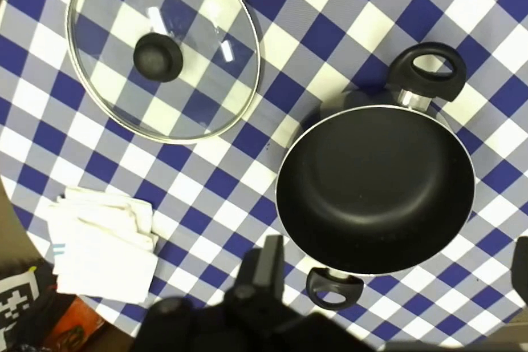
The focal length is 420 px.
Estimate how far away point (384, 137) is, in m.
0.57
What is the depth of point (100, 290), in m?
0.71
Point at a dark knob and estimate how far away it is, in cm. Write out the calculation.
Pixel: (156, 54)
Edge pixels: (133, 57), (182, 57)
Size in pixels = 182 - 133 = 49 px
True size ≈ 5.4 cm
Distance = focal length · true size / size in pixels = 420 · 5.4 / 49 = 46.3 cm
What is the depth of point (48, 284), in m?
1.74
